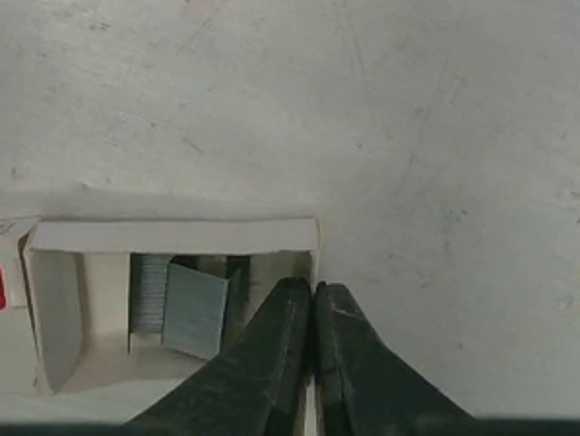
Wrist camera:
farther one between the surface at column 214, row 388 and the surface at column 92, row 10 - the surface at column 92, row 10
d_depth(the surface at column 16, row 398, the surface at column 365, row 33) - 3.2 centimeters
distance from camera to the surface at column 569, row 86 - 13.5 centimeters
the surface at column 231, row 285 distance to camera - 14.6 centimeters
depth to the surface at column 280, row 185 - 14.4 centimeters
